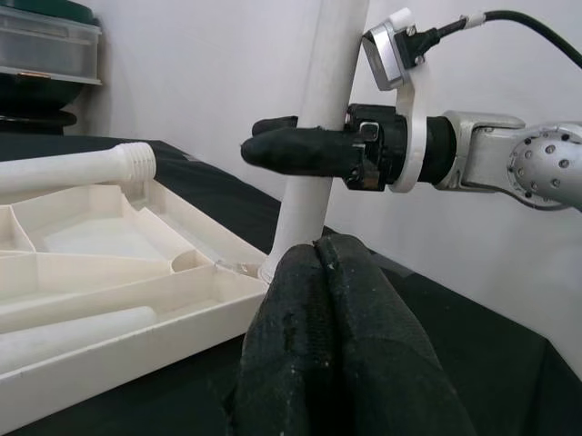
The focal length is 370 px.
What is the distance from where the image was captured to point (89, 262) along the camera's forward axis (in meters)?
0.293

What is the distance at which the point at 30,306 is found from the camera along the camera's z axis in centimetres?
24.7

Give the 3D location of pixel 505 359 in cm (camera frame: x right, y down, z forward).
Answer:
(20.1, 13.8, 36.1)

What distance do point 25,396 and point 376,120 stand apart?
25.4 centimetres

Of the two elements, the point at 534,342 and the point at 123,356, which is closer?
the point at 123,356

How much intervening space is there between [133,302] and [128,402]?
0.082 meters

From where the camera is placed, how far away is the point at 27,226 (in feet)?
1.210

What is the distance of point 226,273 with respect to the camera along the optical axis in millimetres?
322

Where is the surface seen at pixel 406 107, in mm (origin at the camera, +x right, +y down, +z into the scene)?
(72, -72, 246)

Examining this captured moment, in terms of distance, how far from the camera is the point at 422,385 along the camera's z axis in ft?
0.193

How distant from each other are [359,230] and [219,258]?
22.8cm

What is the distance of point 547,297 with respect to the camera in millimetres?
399

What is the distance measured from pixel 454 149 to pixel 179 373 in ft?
0.790

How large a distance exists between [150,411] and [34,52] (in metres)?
1.064

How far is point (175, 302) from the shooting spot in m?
0.310

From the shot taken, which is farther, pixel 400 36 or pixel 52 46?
pixel 52 46

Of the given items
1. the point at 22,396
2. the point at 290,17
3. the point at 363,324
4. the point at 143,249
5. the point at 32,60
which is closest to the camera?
the point at 363,324

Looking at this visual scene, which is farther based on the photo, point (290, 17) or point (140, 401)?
point (290, 17)

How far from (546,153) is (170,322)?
10.24 inches

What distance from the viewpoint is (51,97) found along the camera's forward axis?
101.0cm

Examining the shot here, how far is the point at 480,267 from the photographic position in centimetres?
44.0

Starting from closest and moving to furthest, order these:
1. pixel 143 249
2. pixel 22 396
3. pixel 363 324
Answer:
1. pixel 363 324
2. pixel 22 396
3. pixel 143 249

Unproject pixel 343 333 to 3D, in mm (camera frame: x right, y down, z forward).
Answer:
(8, 20, 64)
